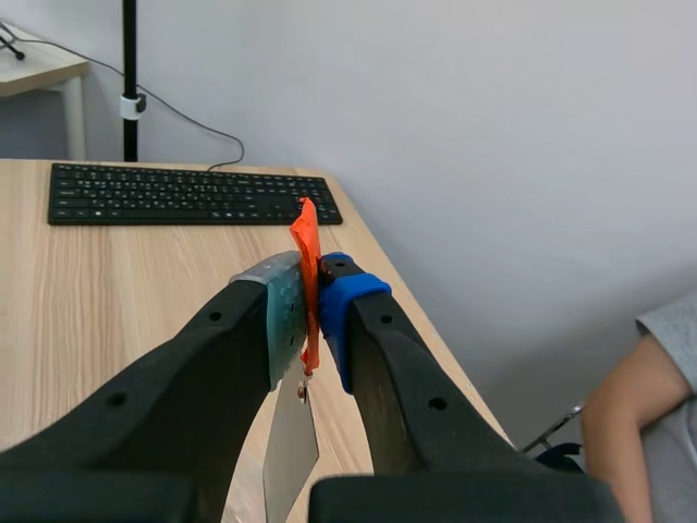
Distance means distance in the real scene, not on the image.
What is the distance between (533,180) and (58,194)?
71.6 cm

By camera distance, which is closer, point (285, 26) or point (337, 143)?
point (285, 26)

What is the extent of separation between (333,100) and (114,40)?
427 mm

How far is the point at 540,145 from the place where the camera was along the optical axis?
0.695 metres

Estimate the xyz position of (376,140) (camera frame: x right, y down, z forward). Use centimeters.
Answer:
(3.9, -21.4, 76.5)

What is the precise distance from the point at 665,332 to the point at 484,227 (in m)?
0.337

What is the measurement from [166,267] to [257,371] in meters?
0.488

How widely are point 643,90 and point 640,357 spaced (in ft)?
1.368

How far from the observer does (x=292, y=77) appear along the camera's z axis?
741 mm

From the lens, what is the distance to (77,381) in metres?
0.404

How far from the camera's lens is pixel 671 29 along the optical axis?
57.0 centimetres

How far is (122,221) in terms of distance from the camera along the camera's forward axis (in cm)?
55.7

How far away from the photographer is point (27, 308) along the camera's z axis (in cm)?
43.8

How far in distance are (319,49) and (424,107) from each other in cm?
19.8

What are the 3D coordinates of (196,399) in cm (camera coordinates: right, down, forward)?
(-2.8, 2.5, 7.5)

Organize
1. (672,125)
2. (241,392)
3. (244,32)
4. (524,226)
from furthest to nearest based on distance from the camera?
(524,226)
(244,32)
(672,125)
(241,392)

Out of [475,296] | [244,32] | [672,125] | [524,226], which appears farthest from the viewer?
[475,296]

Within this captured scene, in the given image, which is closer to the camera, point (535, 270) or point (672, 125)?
point (672, 125)

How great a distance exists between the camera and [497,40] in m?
0.630

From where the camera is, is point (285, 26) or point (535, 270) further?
point (535, 270)

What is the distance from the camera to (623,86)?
62.0cm

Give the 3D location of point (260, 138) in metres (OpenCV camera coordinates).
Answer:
(-0.181, -0.233, 0.824)

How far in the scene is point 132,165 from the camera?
642 millimetres
